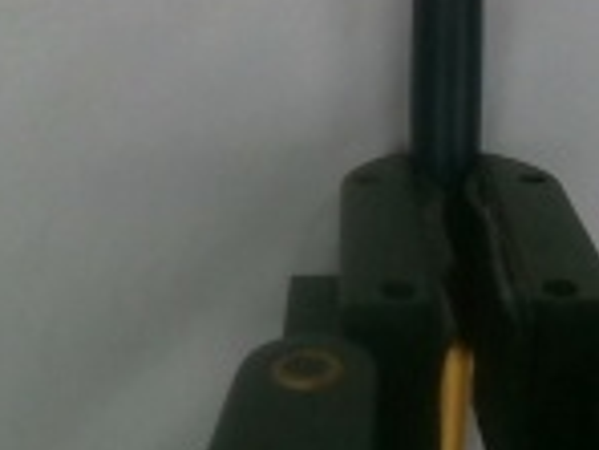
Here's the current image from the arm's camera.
> Work out how far pixel column 483, row 115 is from the camera's viewpoint.
10.7 cm, roughly.
> Compute the depth of pixel column 34, row 34 in camera coordinates.
The camera is 10.4 cm from pixel column 34, row 34.
> Depth reading at pixel column 78, row 34?
Depth: 10.4 cm.
> Report the depth value at pixel column 366, row 10.
Maybe 10.6 cm.
> Estimate depth: pixel column 167, row 439.
About 11.4 cm from the camera.
> How far away does pixel column 115, row 289 sit from the point where this was shot?
It's about 11.0 cm away.
> How far are pixel column 366, row 10 and pixel column 34, row 34 from each other?
The distance is about 3.9 cm.
